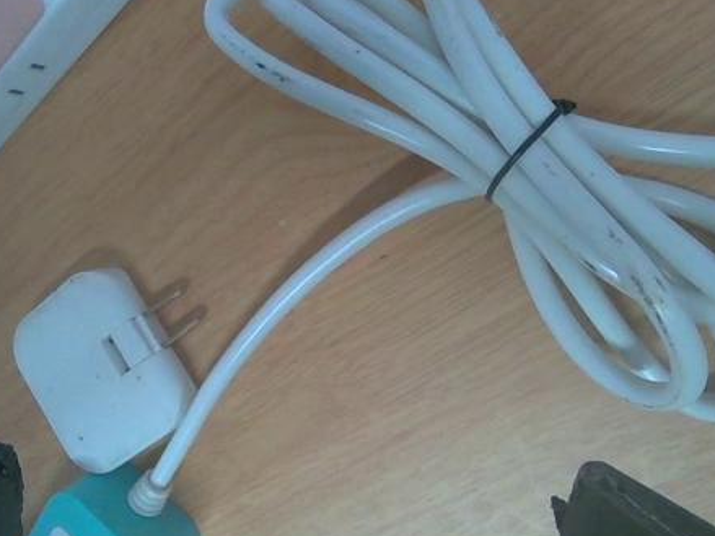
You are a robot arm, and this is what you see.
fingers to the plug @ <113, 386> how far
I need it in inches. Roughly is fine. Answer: 6
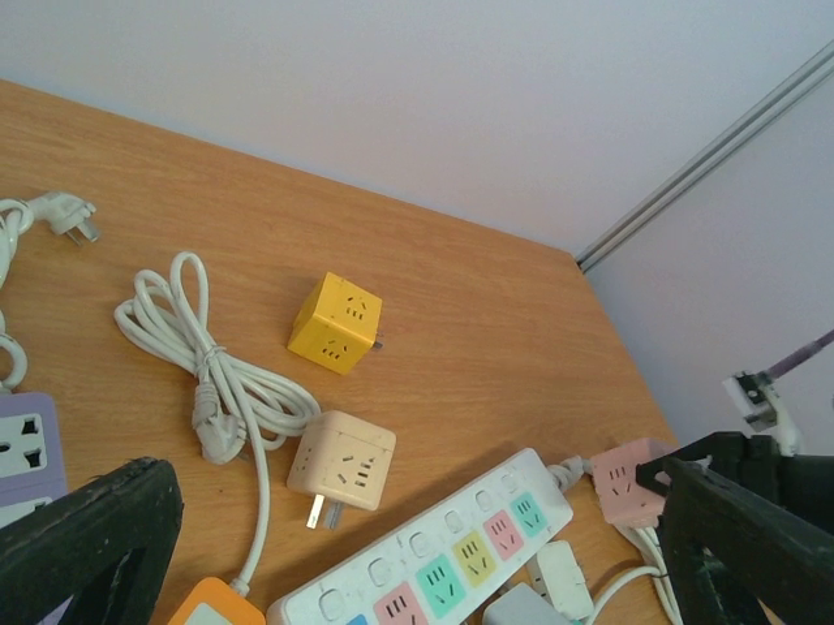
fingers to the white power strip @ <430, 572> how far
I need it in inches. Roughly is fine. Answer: 13
